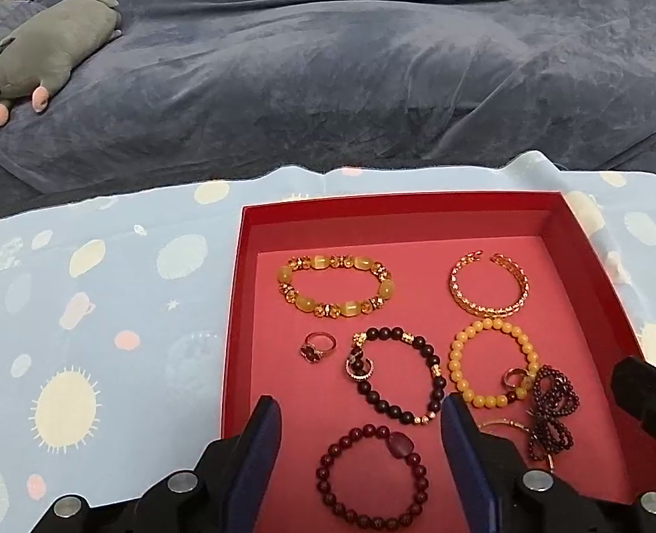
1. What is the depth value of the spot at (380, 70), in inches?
About 28 inches
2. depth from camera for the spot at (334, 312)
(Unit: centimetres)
About 28 centimetres
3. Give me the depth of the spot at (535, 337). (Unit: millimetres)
About 254 millimetres
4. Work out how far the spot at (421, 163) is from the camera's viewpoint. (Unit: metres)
About 0.84 metres
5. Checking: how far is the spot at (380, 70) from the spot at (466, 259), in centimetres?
About 55 centimetres
